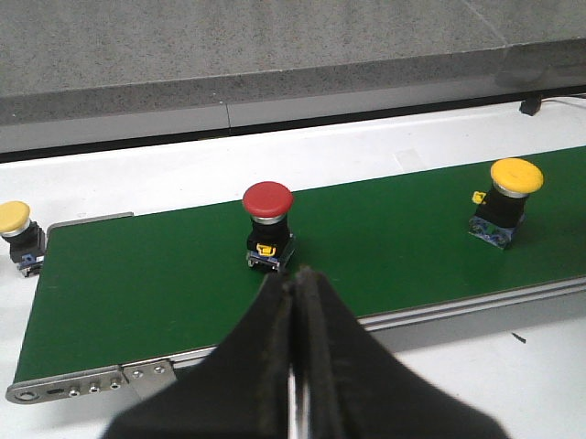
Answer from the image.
Which object has less sideways clearance from the picture's left border, the yellow button at (519,176) or the red button at (267,198)? The red button
As a shutter curtain closes across the frame starting from the left, which is hidden last, the yellow button at (519,176) or the red button at (267,198)? The yellow button
